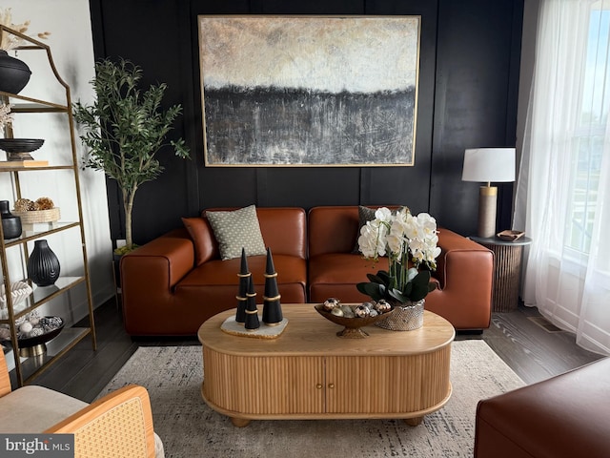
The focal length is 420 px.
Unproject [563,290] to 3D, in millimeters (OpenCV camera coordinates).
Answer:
(1822, 433, 2961)

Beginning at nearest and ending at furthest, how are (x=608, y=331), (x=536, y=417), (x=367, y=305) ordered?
(x=536, y=417) < (x=367, y=305) < (x=608, y=331)

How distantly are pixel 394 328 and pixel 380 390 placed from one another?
0.29 m

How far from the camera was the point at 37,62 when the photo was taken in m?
2.79

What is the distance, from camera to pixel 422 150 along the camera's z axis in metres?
3.72

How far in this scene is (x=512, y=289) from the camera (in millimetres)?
3254

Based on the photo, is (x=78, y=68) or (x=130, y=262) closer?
(x=130, y=262)

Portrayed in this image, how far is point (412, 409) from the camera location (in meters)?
1.84

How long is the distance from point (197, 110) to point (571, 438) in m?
3.37

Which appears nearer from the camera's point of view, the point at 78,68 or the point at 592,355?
the point at 592,355

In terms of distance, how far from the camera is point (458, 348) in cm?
268

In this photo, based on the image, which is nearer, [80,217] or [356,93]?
[80,217]

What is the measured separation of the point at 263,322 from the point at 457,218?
2.47m

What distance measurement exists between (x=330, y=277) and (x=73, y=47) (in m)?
2.65

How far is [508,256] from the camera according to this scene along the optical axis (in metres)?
3.18

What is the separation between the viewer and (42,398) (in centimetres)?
137

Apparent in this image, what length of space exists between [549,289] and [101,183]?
374 cm

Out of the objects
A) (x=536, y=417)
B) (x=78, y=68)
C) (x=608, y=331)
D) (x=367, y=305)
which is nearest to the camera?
(x=536, y=417)

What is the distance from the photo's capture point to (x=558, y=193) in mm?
3008

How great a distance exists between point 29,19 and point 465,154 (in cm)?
320

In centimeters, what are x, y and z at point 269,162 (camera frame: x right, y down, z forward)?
(-31, -58, 366)

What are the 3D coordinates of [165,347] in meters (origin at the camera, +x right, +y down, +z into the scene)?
(-0.91, 0.77, 2.73)

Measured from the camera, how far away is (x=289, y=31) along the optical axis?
3492 mm
